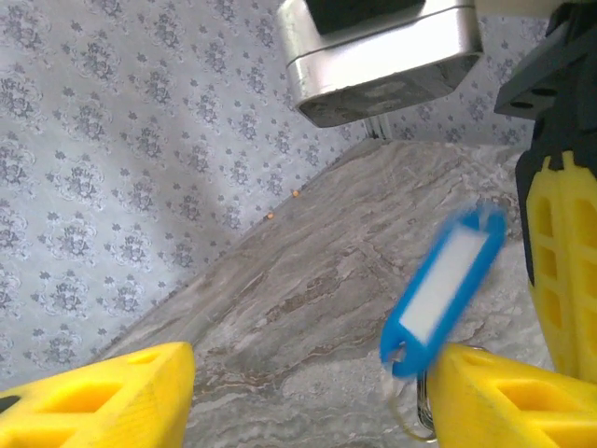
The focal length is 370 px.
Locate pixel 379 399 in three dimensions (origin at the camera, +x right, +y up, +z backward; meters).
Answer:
(0.075, -0.171, -0.357)

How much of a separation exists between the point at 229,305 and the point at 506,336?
0.366 metres

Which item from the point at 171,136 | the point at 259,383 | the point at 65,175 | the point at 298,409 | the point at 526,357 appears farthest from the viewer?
the point at 171,136

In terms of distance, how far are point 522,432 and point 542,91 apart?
85mm

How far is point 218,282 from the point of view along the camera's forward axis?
0.612m

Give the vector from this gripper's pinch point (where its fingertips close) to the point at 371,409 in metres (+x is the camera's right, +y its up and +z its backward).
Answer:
(0.065, -0.143, -0.259)

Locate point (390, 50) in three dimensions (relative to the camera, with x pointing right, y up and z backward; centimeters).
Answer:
(1.8, 3.5, -7.3)

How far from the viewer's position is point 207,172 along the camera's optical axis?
25.84 inches

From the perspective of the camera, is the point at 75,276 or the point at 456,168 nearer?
the point at 75,276

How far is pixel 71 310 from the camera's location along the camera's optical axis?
21.94 inches

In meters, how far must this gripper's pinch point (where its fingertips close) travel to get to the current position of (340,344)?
0.351

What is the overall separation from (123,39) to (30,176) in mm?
237

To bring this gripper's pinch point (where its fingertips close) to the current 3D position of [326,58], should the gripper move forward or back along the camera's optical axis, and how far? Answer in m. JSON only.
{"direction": "back", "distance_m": 0.017}

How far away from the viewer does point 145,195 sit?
595mm

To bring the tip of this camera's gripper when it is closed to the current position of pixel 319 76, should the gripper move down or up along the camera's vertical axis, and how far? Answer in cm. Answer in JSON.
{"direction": "up", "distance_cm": 6.7}

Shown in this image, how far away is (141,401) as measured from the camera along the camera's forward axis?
0.066 m

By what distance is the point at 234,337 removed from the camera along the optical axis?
0.495m

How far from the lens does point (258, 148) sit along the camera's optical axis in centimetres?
71.5

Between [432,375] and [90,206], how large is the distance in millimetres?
582

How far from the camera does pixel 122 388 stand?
0.067 metres

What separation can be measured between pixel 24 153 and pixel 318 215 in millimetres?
447

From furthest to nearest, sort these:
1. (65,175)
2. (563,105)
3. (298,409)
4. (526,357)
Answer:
(65,175) → (298,409) → (526,357) → (563,105)

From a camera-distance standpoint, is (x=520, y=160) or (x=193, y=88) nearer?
(x=520, y=160)

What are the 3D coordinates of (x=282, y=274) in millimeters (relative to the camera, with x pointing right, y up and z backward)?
(-32, -78, -568)

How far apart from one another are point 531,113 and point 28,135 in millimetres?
580

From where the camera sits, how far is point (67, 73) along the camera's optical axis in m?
0.499

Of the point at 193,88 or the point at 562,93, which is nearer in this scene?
the point at 562,93
